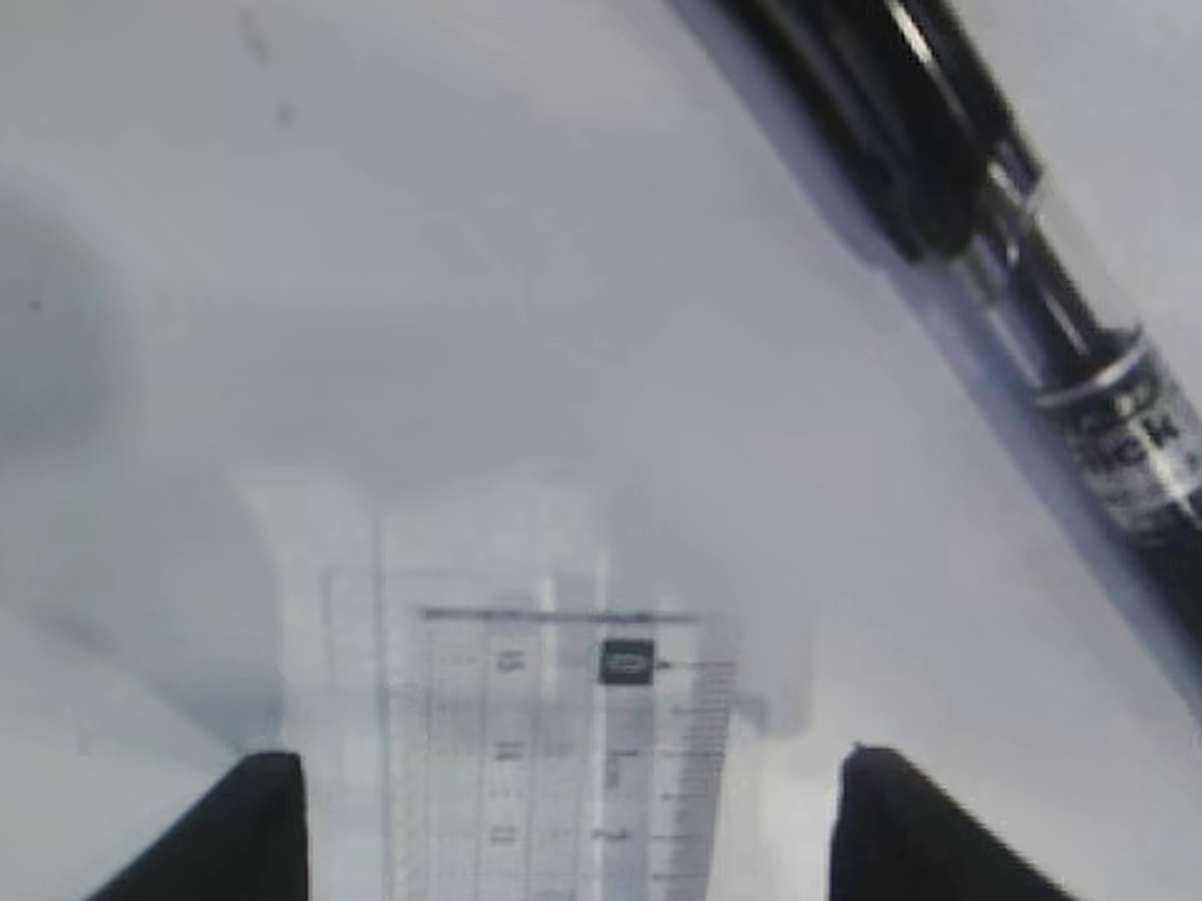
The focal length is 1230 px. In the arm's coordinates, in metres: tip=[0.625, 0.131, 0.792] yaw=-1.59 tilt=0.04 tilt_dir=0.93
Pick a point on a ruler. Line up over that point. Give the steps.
Ruler: at (559, 724)
Where the gripper would land: (574, 749)
Gap right in the picture ≈ -0.002 m
Gap up in the picture ≈ 0.004 m
Picture right, in the arm's axes = (cos(yaw), sin(yaw)) = (cos(-1.59), sin(-1.59)) = (-0.019, -1.000)
Picture up, in the arm's axes = (-sin(yaw), cos(yaw)) = (1.000, -0.019)
Move = gap right × picture right + gap up × picture up = -0.002 × (-0.019, -1.000) + 0.004 × (1.000, -0.019) = (0.004, 0.002) m
Target = tip + move = (0.625, 0.131) + (0.004, 0.002) = (0.629, 0.133) m
Distance to move = √(0.004² + 0.002²) = 0.004 m
Lined up before the move (within 0.02 m)? 0.004 < 0.02, so yes
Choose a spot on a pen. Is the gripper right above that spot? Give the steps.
Pen: at (860, 31)
Where the gripper would land: (574, 749)
Gap right in the picture ≈ 0.023 m
Gap up in the picture ≈ 0.074 m
Picture right, in the arm's axes = (cos(yaw), sin(yaw)) = (cos(-1.59), sin(-1.59)) = (-0.019, -1.000)
Picture up, in the arm's axes = (-sin(yaw), cos(yaw)) = (1.000, -0.019)
Move = gap right × picture right + gap up × picture up = 0.023 × (-0.019, -1.000) + 0.074 × (1.000, -0.019) = (0.074, -0.024) m
Target = tip + move = (0.625, 0.131) + (0.074, -0.024) = (0.699, 0.107) m
Distance to move = √(0.074² + (-0.024)²) = 0.078 m
Lined up (within 0.02 m)? 0.078 ≥ 0.02, so no
